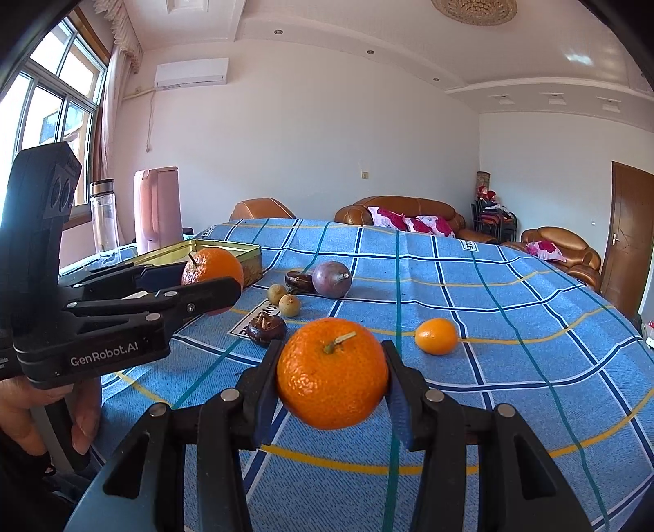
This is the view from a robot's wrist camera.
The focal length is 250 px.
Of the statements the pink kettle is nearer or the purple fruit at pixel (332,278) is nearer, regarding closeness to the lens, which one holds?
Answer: The purple fruit is nearer.
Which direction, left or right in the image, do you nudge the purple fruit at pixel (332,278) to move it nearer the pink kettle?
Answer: Left.
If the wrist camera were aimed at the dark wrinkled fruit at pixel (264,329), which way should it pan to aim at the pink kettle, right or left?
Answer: Left.
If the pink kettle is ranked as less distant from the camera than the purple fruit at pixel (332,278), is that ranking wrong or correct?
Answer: Wrong.
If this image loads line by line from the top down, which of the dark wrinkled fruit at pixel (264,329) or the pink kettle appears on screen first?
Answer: The pink kettle.
